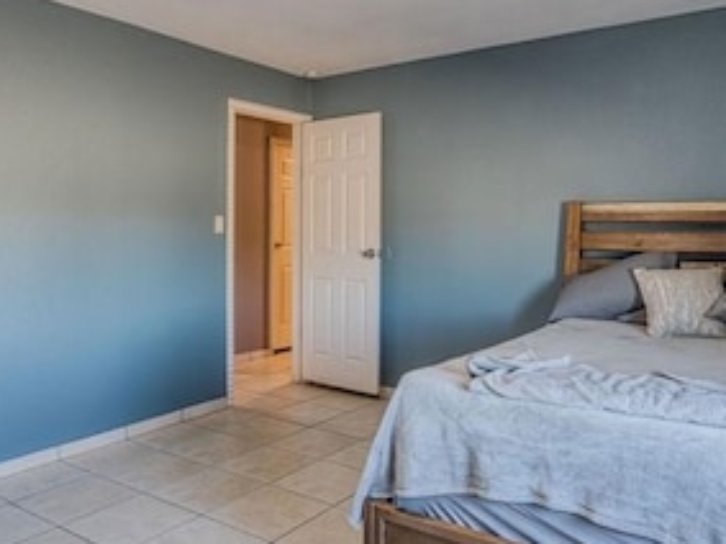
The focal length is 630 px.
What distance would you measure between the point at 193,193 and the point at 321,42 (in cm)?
130

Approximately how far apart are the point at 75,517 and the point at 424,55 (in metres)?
3.44

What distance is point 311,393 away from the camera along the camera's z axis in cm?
489

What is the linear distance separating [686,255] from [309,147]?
9.30 feet

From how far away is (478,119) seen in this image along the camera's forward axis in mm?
4228

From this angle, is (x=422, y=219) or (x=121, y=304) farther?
(x=422, y=219)

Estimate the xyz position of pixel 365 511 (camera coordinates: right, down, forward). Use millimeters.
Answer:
(7, 775, 2164)

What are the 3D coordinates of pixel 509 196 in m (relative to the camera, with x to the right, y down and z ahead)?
(0.96, -0.52, 4.14)

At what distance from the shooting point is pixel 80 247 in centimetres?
356

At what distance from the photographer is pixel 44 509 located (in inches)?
115

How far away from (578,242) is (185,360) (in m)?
2.60

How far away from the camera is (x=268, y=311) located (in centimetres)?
633

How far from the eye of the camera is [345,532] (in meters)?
2.73

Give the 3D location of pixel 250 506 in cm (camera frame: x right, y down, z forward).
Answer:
(-51, 104, 296)

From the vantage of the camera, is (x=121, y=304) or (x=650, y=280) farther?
(x=121, y=304)

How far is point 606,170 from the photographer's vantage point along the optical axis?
3764 millimetres

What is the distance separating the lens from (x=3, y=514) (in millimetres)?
2880

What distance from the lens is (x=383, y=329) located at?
15.6 ft

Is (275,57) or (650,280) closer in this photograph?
(650,280)

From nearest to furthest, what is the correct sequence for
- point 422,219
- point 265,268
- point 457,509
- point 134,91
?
point 457,509
point 134,91
point 422,219
point 265,268

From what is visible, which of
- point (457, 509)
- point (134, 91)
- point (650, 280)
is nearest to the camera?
point (457, 509)

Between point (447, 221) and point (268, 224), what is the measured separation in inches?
92.8

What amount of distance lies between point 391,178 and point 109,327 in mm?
2185
